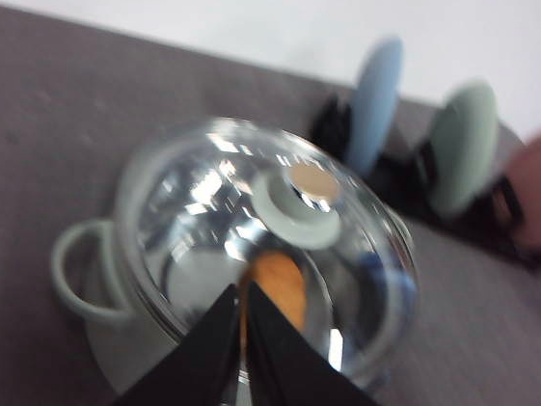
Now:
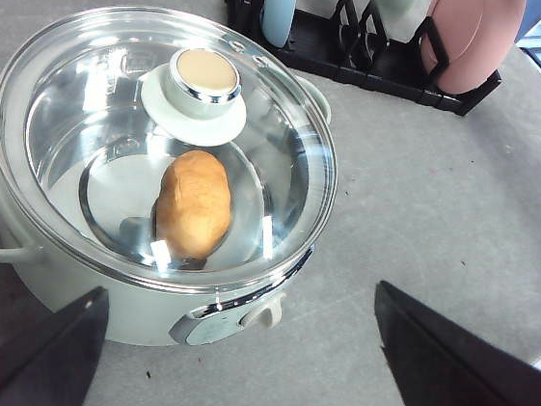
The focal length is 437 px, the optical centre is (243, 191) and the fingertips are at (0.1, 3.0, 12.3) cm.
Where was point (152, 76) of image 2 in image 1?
[261, 179]
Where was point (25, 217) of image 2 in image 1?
[128, 282]
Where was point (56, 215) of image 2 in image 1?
[153, 286]
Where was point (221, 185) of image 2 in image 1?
[297, 290]
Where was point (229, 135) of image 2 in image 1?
[320, 242]
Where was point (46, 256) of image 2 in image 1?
[134, 322]
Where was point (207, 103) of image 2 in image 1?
[309, 207]
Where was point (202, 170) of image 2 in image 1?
[282, 272]
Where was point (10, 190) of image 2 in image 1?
[121, 255]
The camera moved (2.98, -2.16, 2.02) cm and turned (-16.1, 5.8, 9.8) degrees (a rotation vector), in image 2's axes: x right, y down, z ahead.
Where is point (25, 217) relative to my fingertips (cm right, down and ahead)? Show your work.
Same point in image 1: (128, 282)
Lens distortion: small
With the camera's turn undone = (128, 282) rotated by (16.1, -5.8, -9.8) degrees = (90, 181)
Disparity in x = 90 - 25 = 65 px
Pixels from centre = 90 - 243 = -153 px
Depth = (focal length · move right - pixels from centre · move ahead) / disparity = (437 · 2.98 - (-153) · 2.02) / 65 = (1302.26 - (-309.06)) / 65 = 1611.32 / 65 = 24.8 cm
Right of the camera = (x - centre x) · depth / focal length = (25 - 243) · 24.8 / 437 = -12.4 cm
Down from the camera = (y - centre y) · depth / focal length = (217 - 191) · 24.8 / 437 = 1.5 cm
From the fingertips = (right, down, depth) - fingertips = (-12.4, 1.5, 24.8) - (0.1, 3.0, 12.3) = (-12.5, -1.5, 12.5) cm
If I closed now, would that point be between the fingertips? no
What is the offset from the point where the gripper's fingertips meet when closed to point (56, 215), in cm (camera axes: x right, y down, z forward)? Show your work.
Same point in image 1: (153, 286)
Lens distortion: small
With the camera's turn undone = (153, 286) rotated by (16.1, -5.8, -9.8) degrees = (116, 181)
Disparity in x = 116 - 56 = 60 px
Pixels from centre = 116 - 243 = -127 px
Depth = (focal length · move right - pixels from centre · move ahead) / disparity = (437 · 2.98 - (-127) · 2.02) / 60 = (1302.26 - (-256.54)) / 60 = 1558.8 / 60 = 26.0 cm
Right of the camera = (x - centre x) · depth / focal length = (56 - 243) · 26.0 / 437 = -11.1 cm
Down from the camera = (y - centre y) · depth / focal length = (215 - 191) · 26.0 / 437 = 1.4 cm
From the fingertips = (right, down, depth) - fingertips = (-11.1, 1.4, 26.0) - (0.1, 3.0, 12.3) = (-11.2, -1.6, 13.7) cm
If I closed now, would that point be between the fingertips? no
